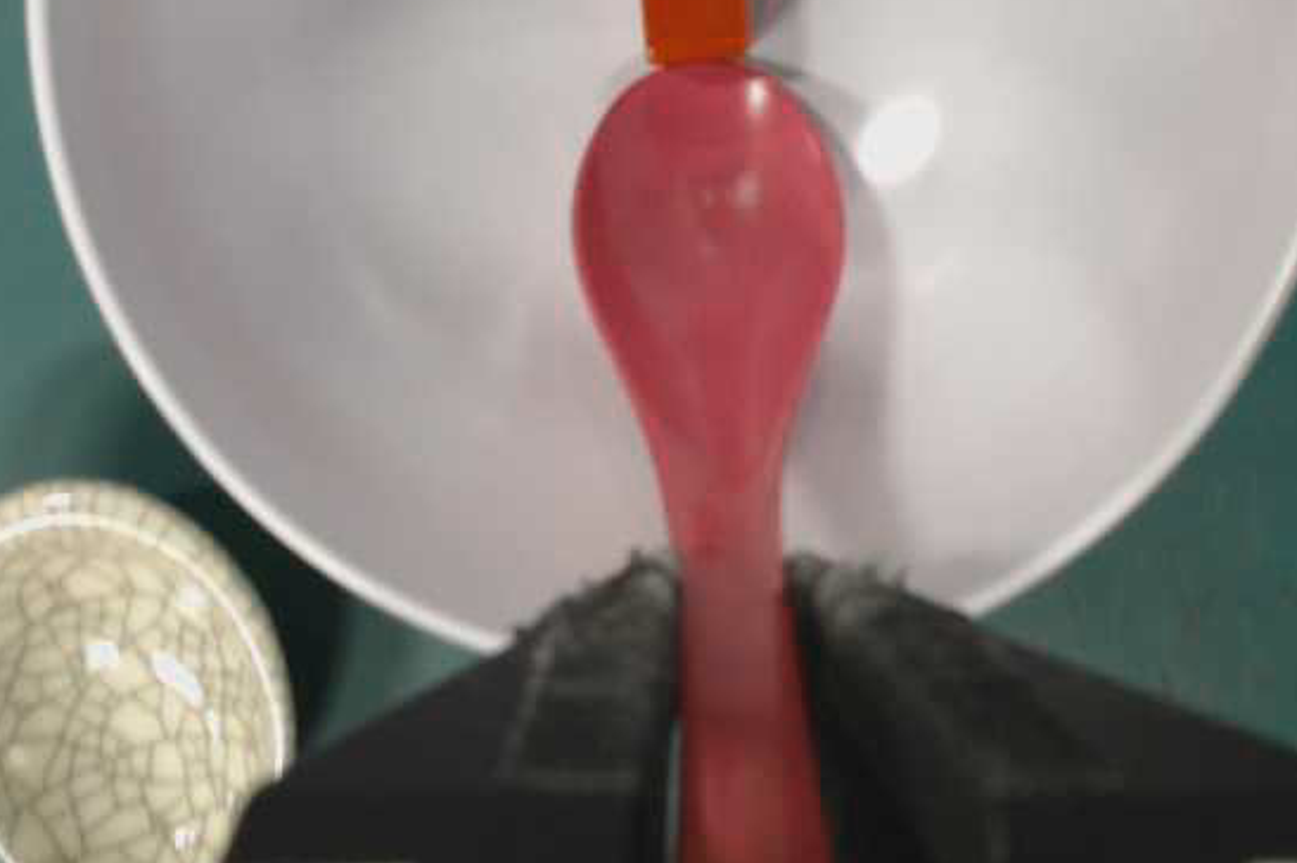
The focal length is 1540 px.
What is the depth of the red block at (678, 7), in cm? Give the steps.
Actual size ≈ 1.5 cm
Opposite edges: (640, 12), (749, 0)
Apparent size = √((749 - 640)² + (12 - 0)²) = 110 px
Distance = focal length · actual size / apparent size = 1540 · 1.5 / 110 = 21.0 cm
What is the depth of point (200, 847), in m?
0.275
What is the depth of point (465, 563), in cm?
20.7
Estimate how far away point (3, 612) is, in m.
0.258
